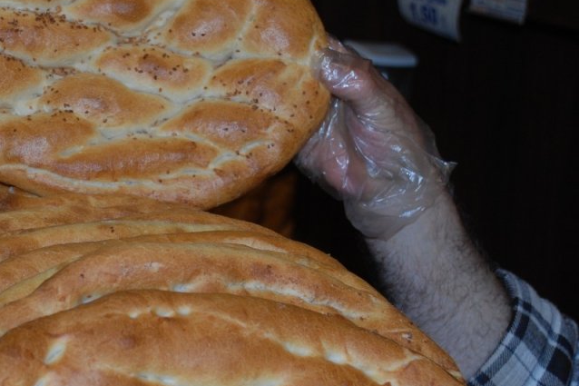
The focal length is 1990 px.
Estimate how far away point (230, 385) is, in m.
0.912
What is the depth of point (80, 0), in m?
1.080
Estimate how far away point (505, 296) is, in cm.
141.7
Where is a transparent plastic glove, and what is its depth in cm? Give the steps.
Position in the image: (371, 148)
Endpoints: (329, 42), (404, 225)
Span in pixels = sqrt((404 - 329)^2 + (225 - 42)^2) = 198 px
True span ≈ 13.0 cm
Depth = focal length * true span / span in pixels = 1990 * 13.0 / 198 = 130.7 cm
